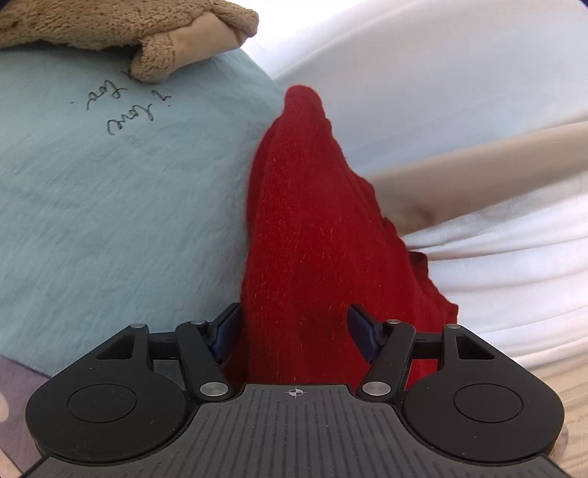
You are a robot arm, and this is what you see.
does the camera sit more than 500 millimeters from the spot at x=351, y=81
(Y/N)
N
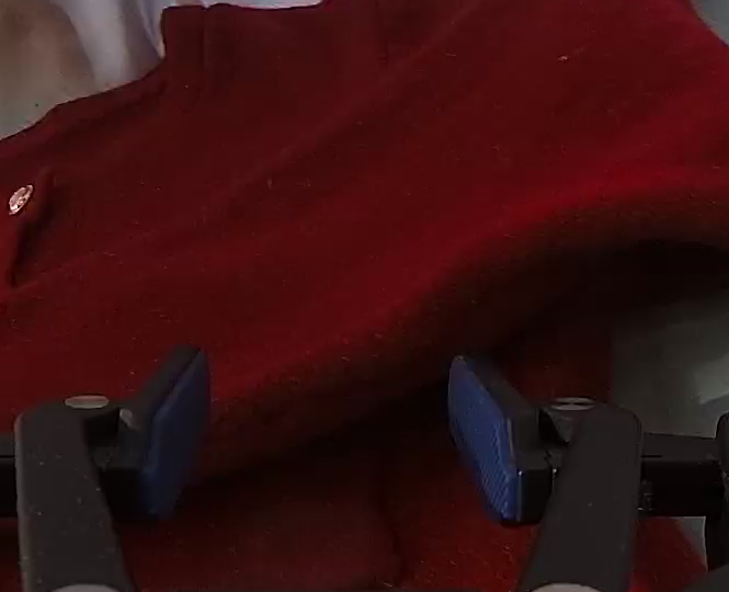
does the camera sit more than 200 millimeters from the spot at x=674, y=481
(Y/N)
N
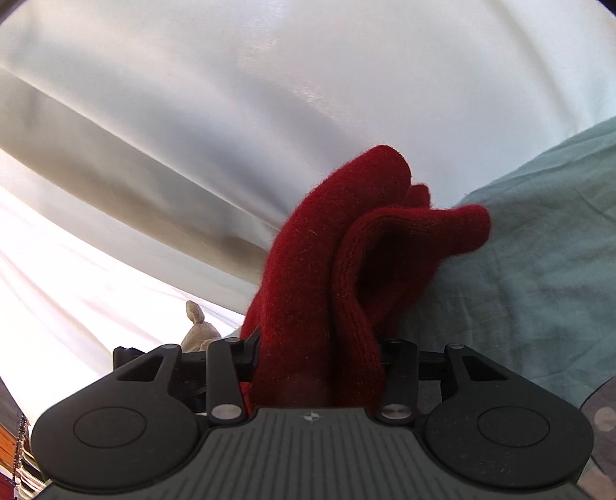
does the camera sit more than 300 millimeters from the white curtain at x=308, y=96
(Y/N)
N
